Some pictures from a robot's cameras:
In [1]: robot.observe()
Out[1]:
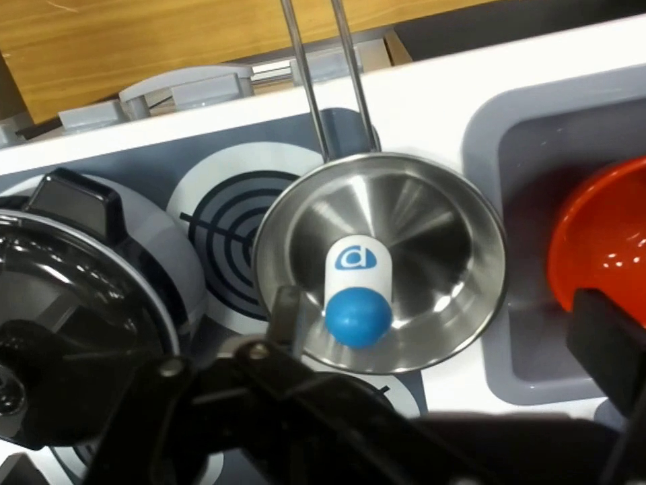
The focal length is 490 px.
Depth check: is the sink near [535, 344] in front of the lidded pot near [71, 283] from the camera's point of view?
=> nope
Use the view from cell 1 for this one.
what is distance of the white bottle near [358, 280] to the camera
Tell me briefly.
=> About 21.3 centimetres from the camera.
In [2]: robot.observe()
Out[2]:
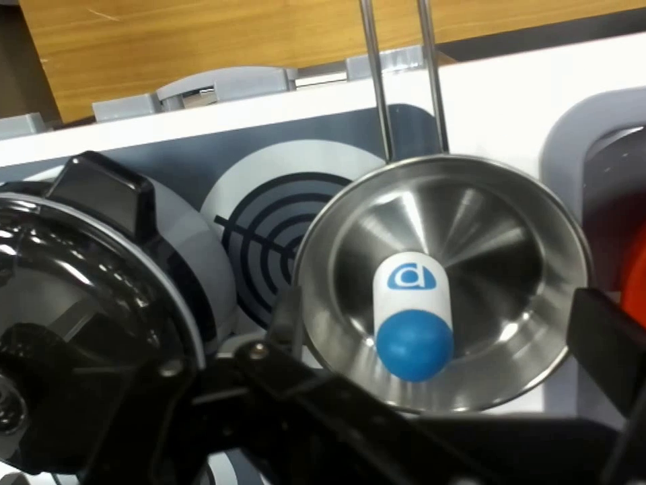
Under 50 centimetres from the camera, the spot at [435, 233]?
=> yep
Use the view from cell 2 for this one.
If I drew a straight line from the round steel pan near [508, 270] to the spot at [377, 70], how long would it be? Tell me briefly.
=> 10.6 centimetres
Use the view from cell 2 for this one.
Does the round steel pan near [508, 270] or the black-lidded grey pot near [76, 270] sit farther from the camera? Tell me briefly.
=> I'd go with the round steel pan.
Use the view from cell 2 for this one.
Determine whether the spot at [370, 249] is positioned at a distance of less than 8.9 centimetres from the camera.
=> nope
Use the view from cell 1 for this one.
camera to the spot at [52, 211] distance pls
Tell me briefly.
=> I'd say 19.6 centimetres.
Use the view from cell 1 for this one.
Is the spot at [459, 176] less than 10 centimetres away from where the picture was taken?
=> nope
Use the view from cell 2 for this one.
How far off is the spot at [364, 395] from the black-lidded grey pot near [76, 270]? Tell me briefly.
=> Best guess: 11.9 centimetres.
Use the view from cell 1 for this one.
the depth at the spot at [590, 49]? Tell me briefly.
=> The spot at [590, 49] sits about 20.3 centimetres away.
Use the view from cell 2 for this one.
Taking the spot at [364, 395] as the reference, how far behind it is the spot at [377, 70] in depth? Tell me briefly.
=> Around 7.7 centimetres, I think.
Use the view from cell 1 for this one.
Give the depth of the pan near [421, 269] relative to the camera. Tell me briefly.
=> Roughly 25.6 centimetres from the viewpoint.
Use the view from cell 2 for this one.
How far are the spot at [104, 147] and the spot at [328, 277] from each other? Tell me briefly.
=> It comes to 11.4 centimetres.
